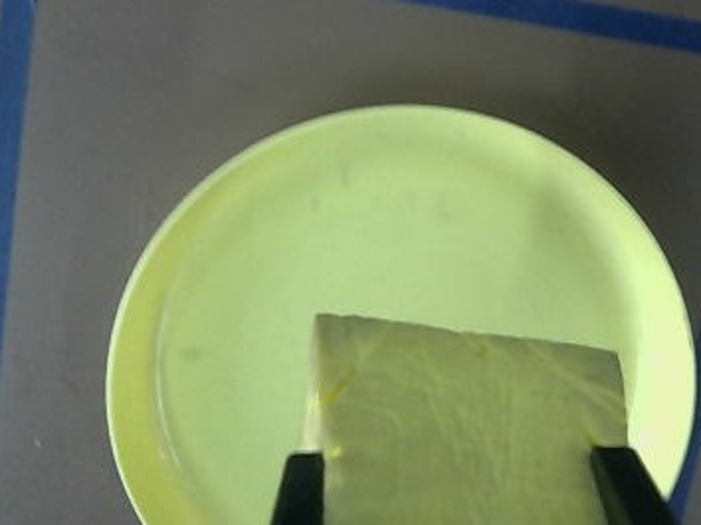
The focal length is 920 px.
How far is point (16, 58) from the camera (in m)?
0.28
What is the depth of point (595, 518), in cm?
13.8
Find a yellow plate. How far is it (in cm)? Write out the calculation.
Location: (450, 218)
Edge pixels: (109, 362), (673, 276)
Apparent span = √((673 − 109)² + (362 − 276)²) = 571 px
True span ≈ 17.9 cm
Distance = focal length × true span ÷ apparent span = 920 × 17.9 ÷ 571 = 28.8 cm
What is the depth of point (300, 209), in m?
0.29
